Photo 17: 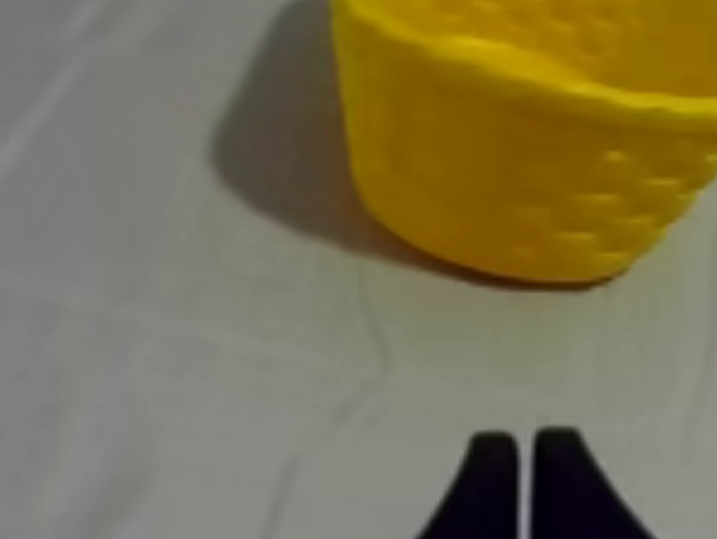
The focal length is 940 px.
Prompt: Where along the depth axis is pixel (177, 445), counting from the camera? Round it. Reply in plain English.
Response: I'd say 34 cm.

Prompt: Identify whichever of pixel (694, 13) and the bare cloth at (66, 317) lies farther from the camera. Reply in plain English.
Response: Pixel (694, 13) is the more distant one.

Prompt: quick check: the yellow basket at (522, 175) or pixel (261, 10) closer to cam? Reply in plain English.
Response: The yellow basket at (522, 175) is the nearer one.

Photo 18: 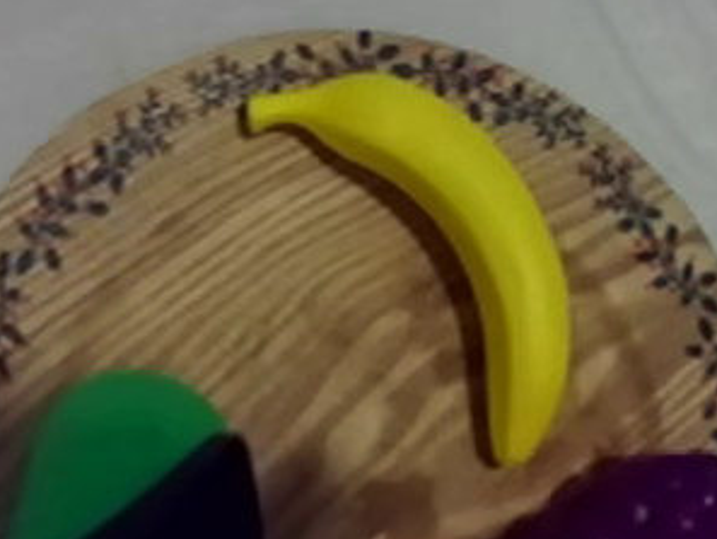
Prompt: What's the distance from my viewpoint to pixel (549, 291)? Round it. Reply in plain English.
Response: Approximately 32 cm.

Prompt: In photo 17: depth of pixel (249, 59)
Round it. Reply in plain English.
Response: Pixel (249, 59) sits about 55 cm away.

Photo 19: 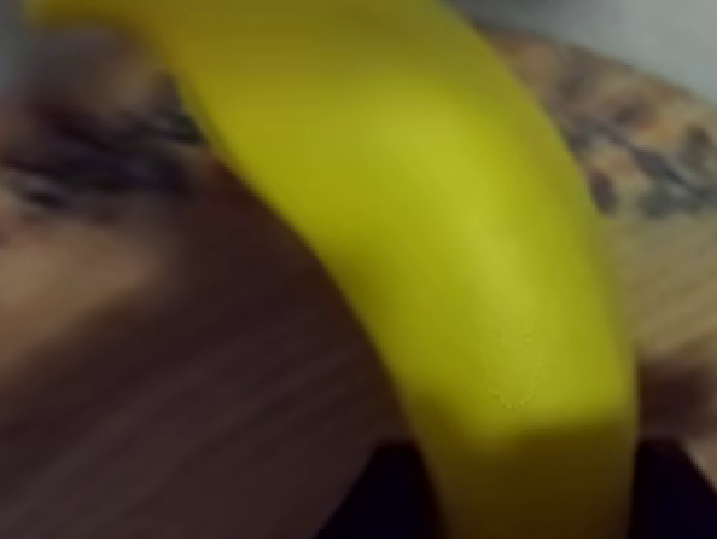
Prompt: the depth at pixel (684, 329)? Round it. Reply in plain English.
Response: I'd say 17 cm.

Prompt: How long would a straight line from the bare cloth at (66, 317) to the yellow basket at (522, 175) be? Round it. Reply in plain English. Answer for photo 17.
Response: About 20 cm apart.

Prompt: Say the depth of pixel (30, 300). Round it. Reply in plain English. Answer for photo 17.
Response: The depth is 38 cm.

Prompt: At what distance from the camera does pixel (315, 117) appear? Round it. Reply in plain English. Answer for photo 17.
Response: 51 cm or so.

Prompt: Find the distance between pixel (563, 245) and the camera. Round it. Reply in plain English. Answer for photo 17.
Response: I'd estimate 40 cm.

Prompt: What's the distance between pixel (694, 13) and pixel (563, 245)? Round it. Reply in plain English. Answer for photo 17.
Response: They're about 18 cm apart.

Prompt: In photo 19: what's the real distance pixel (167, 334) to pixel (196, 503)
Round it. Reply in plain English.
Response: 3 cm

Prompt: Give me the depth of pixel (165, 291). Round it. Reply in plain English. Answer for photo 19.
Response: Pixel (165, 291) sits about 17 cm away.

